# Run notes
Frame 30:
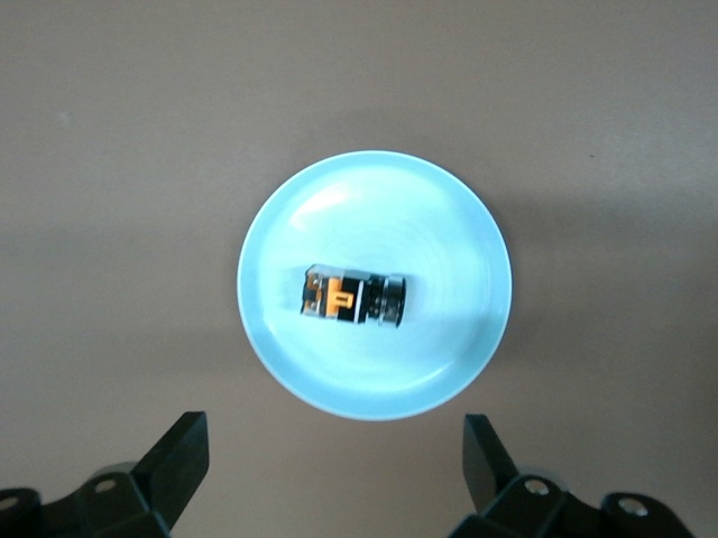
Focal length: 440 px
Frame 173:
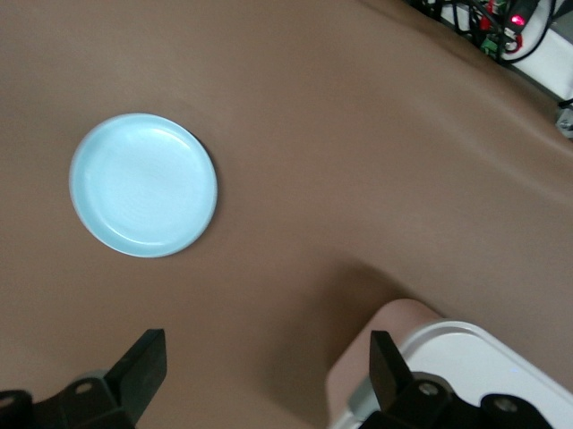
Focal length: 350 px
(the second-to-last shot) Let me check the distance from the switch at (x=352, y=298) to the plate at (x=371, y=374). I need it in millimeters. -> 72 mm.
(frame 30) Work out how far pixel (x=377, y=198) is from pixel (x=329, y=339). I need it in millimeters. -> 106 mm.
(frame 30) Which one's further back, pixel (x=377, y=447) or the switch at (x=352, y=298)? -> Pixel (x=377, y=447).
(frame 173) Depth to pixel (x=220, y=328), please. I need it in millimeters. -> 501 mm.
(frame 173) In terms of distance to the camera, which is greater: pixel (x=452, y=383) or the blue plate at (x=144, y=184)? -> The blue plate at (x=144, y=184).
